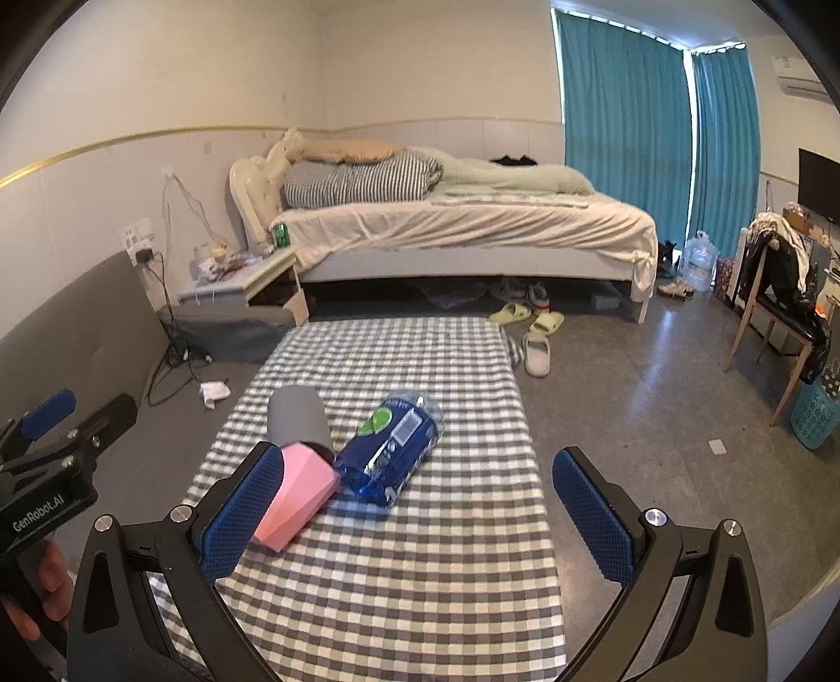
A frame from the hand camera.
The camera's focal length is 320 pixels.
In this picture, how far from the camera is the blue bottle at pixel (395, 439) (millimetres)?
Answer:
Maybe 283 mm.
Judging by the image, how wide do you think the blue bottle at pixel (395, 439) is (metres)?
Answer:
Roughly 0.06 m.
